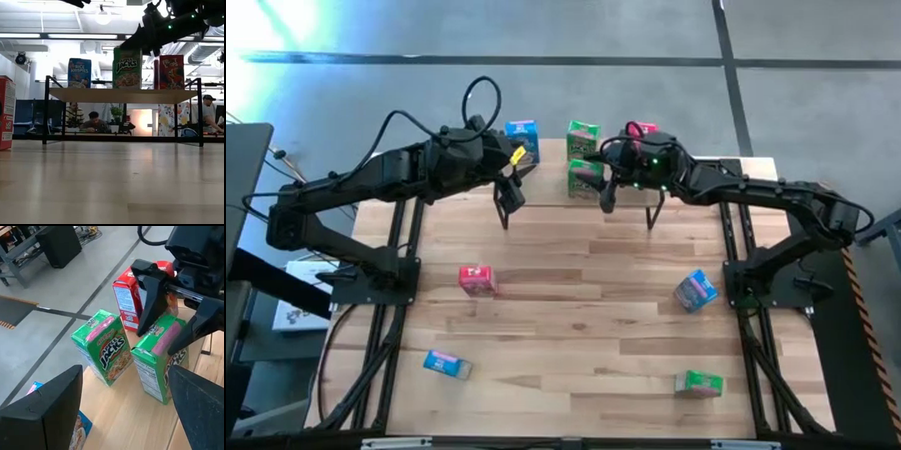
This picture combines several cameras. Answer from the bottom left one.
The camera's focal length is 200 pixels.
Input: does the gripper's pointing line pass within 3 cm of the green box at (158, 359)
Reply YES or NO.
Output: NO
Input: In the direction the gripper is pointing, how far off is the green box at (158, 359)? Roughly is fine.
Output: roughly 12 cm
